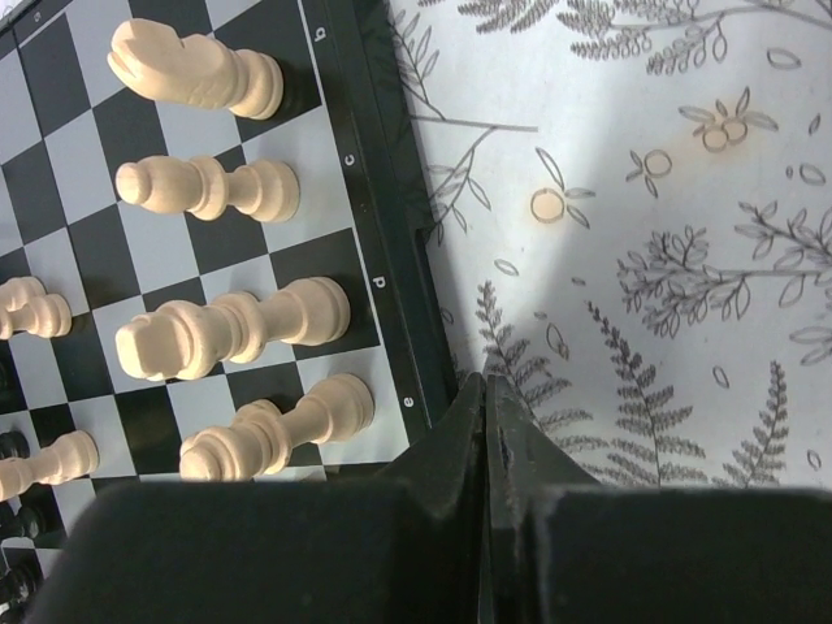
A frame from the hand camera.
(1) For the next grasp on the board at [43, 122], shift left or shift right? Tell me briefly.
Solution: Looks like left.
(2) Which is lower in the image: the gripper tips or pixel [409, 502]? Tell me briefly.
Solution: In the image, pixel [409, 502] appears lower than the gripper tips.
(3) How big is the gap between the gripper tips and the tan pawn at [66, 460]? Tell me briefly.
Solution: About 18.0 cm.
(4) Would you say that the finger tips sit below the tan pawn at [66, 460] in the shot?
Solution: No.
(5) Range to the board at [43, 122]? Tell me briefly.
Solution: Maybe 20.1 cm.
